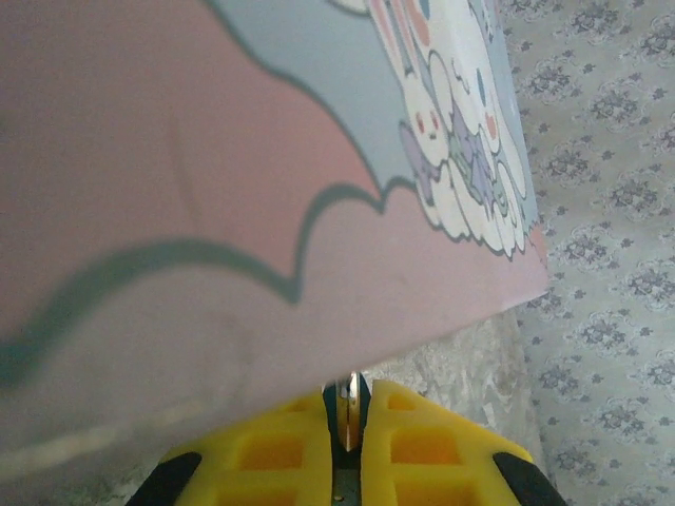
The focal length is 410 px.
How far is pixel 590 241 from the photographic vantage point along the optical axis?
20.82 inches

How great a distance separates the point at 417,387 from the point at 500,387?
0.221 m

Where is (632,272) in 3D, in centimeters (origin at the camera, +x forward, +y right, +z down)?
(50.8, 36.9, 2.4)

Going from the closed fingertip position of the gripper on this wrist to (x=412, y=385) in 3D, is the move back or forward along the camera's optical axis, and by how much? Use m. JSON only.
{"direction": "forward", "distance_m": 0.123}

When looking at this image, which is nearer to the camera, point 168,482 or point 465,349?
point 168,482

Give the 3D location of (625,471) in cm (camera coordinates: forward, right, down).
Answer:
(52.0, 36.9, 27.8)

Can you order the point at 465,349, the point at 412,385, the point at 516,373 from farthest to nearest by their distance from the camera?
1. the point at 516,373
2. the point at 465,349
3. the point at 412,385

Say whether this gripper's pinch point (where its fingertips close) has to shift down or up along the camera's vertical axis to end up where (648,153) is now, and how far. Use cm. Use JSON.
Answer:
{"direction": "up", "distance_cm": 15.6}

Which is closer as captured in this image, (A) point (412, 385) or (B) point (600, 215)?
(A) point (412, 385)

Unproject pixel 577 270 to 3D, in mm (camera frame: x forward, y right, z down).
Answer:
(537, 317, 23)

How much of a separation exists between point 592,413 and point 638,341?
112 mm

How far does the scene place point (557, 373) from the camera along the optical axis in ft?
1.811

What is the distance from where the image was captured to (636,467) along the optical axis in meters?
0.514

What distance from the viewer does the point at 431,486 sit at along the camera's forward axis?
0.190 ft

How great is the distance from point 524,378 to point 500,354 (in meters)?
0.142

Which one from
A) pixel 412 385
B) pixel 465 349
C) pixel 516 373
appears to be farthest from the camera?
pixel 516 373

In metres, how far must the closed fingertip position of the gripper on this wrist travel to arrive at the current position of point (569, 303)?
0.546

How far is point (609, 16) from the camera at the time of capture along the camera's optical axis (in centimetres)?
51.2

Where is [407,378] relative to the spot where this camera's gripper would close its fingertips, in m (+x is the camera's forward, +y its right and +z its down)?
(0.117, 0.035, 0.030)

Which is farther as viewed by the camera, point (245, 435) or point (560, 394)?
point (560, 394)

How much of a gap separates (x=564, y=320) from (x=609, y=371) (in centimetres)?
7.9

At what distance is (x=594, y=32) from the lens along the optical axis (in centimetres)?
51.9

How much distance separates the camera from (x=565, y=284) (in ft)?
1.786

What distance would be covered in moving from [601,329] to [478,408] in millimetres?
312

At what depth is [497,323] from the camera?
0.432 m

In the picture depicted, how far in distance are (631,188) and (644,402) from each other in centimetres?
26.5

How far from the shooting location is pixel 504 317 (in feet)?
1.553
